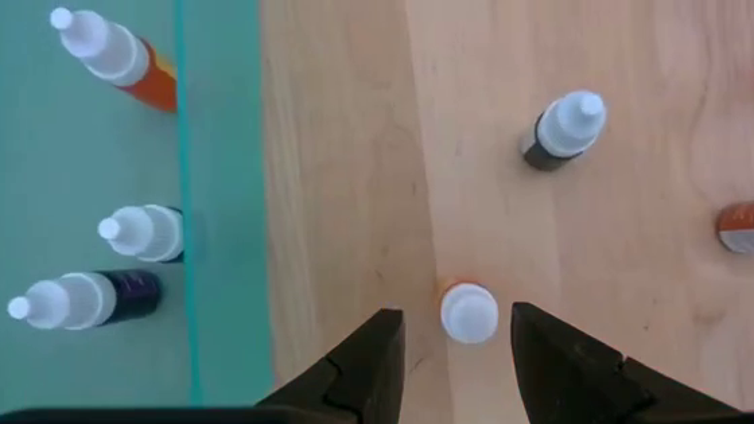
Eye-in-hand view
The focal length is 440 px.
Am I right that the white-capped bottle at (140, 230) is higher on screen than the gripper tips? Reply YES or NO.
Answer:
YES.
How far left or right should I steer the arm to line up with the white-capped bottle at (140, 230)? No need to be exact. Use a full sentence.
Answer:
The left-right offset of the white-capped bottle at (140, 230) with respect to the end effector is 0.09 meters to the left.
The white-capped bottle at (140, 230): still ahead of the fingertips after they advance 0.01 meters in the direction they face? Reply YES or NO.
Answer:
YES.
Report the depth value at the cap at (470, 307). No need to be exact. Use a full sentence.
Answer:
Seen from the camera, the cap at (470, 307) lies at a depth of 0.12 meters.
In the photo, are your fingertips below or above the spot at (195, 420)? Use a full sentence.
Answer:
In the photo, the fingertips are above the spot at (195, 420).
